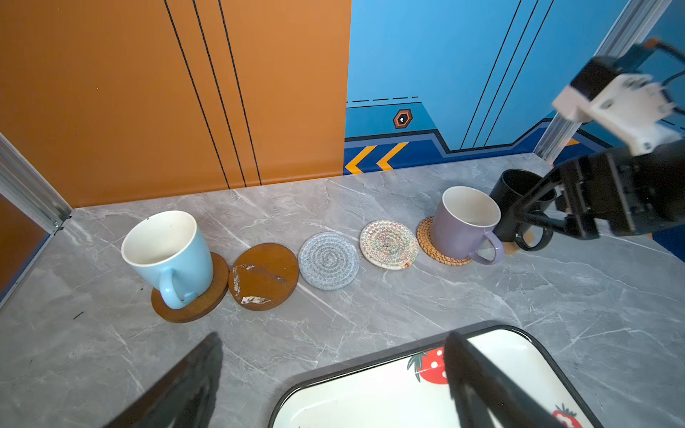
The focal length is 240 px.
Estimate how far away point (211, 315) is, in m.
0.348
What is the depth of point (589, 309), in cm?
36.7
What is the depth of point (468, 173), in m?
0.597
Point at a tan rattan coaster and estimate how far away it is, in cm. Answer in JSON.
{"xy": [424, 228], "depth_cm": 46.4}
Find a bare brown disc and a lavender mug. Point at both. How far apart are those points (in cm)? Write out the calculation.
Bare brown disc: pixel (265, 272), depth ≈ 38.4 cm
Lavender mug: pixel (467, 213), depth ≈ 43.1 cm
Difference across the image ≈ 36.1 cm
Depth difference = 43.1 - 38.4 = 4.7 cm
Straight-line distance = sqrt(difference across the image^2 + depth difference^2) = sqrt(36.1^2 + 4.7^2) = 36.4 cm
